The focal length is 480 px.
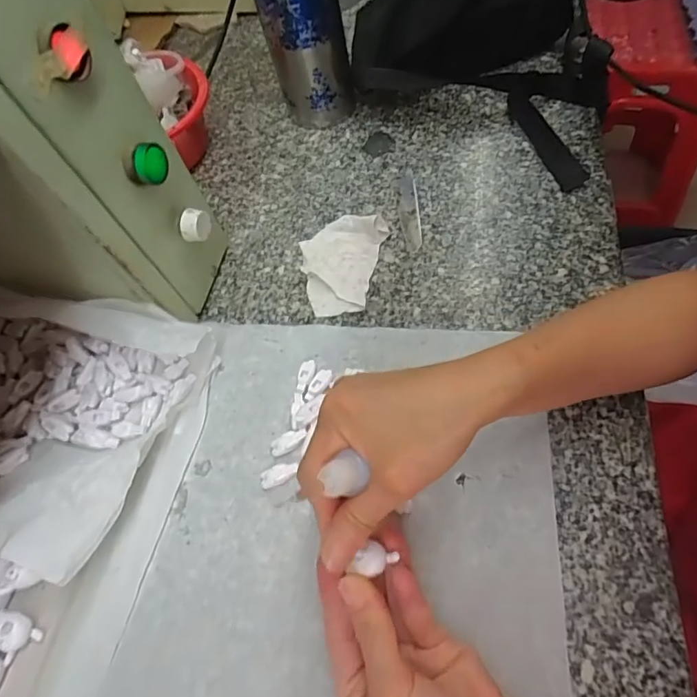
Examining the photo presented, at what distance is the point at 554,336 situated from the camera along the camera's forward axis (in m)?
0.277

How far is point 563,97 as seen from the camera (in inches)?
19.60

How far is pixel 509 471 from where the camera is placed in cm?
34.4

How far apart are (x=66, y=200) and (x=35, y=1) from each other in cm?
9.9

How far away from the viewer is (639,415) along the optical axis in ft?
1.127

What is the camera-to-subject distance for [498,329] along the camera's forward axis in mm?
391

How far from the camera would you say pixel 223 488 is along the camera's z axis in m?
0.369

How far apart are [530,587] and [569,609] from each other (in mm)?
25

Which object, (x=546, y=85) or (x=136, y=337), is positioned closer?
(x=136, y=337)

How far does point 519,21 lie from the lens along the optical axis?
51.2 cm

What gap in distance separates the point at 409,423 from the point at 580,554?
0.557ft

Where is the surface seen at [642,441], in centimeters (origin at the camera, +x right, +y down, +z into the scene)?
(20.8, 6.5, 33.6)

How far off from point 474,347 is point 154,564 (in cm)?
27.9

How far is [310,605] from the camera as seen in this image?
0.328 meters

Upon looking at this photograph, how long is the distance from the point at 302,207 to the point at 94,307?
21.2 centimetres

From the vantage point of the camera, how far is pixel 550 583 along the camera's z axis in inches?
12.15

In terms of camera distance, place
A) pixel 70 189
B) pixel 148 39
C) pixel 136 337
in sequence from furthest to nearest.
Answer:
pixel 148 39 > pixel 136 337 > pixel 70 189

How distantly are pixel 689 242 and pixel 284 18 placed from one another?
937 millimetres

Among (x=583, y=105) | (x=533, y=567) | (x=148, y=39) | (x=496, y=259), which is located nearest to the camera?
(x=533, y=567)

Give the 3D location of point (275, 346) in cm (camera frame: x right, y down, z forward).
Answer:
(-6.1, -0.4, 41.5)

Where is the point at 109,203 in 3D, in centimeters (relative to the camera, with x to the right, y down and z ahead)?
(-15.4, -9.5, 31.5)

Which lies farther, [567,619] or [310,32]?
[310,32]

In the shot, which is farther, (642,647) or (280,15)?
(280,15)
